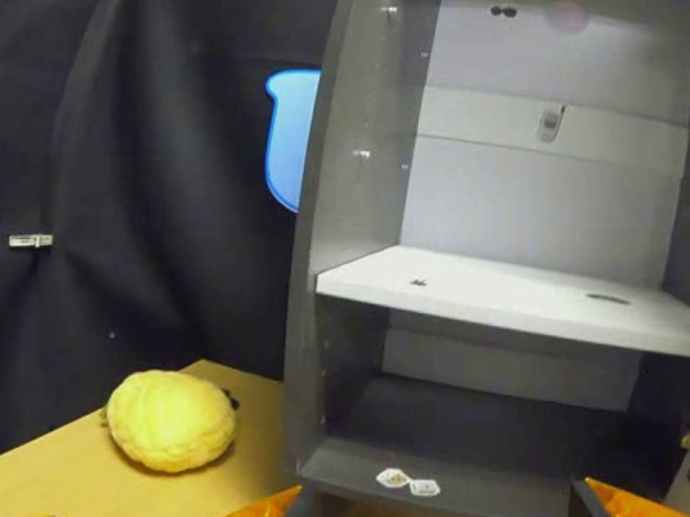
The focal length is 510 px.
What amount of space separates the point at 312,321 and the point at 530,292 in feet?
0.62

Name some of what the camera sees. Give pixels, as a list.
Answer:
- grey cabinet (516,278)

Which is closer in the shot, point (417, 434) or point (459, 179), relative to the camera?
point (417, 434)

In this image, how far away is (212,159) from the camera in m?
0.83

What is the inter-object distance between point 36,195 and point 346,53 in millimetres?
818

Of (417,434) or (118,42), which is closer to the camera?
(417,434)

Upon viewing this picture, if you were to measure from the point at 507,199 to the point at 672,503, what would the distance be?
423 millimetres

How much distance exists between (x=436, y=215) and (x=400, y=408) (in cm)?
26.8

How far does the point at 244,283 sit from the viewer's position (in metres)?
0.82

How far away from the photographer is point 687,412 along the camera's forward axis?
1.081 feet

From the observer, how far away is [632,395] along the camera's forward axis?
0.53m

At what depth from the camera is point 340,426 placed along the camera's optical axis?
1.629 ft

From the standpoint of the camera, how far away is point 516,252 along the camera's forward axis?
0.57 m

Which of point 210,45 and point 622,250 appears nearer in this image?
point 622,250

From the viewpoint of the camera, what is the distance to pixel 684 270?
0.44 meters

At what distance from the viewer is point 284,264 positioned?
2.614ft

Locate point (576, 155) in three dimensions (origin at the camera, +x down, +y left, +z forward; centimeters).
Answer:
(-14.5, -27.3, 53.5)

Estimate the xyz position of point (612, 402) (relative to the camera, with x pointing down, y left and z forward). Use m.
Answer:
(0.215, -0.342, 0.550)
